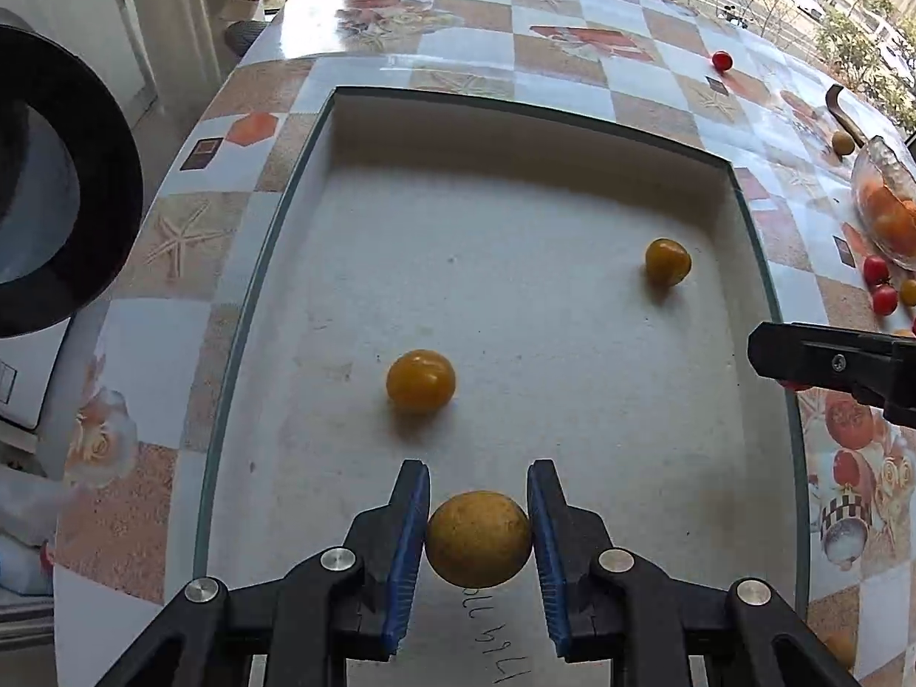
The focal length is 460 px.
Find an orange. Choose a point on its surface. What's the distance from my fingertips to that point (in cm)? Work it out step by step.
Where the fingertips would meet: at (478, 475), depth ~ 13.1 cm
Orange: at (422, 380), depth ~ 15.1 cm
Ahead = object depth - fingertip depth = 15.1 - 13.1 = 2.0 cm
Right of the fingertips ~ -1.8 cm
Down from the fingertips ~ -2.7 cm
Distance = sqrt(ahead**2 + right**2 + down**2) = sqrt(2.0**2 + (-1.8)**2 + (-2.7)**2) = 3.8 cm
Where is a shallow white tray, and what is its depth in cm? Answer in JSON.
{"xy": [484, 233], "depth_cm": 20.0}
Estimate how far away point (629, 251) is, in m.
0.21
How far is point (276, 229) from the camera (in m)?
0.16
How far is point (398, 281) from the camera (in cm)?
18.4
